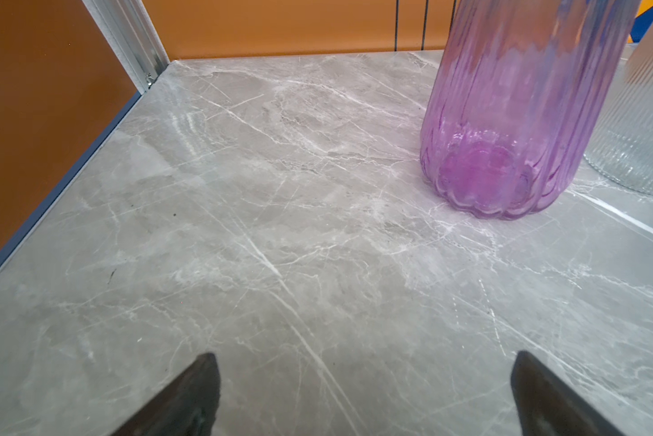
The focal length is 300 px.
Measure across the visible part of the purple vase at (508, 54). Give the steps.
Physical span ~ 8.7 cm
Edge pixels: (449, 35), (607, 87)
Apparent span = sqrt((607 - 449)**2 + (87 - 35)**2) = 166 px
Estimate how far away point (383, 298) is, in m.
0.179
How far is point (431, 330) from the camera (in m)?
0.167
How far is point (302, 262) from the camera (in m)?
0.197
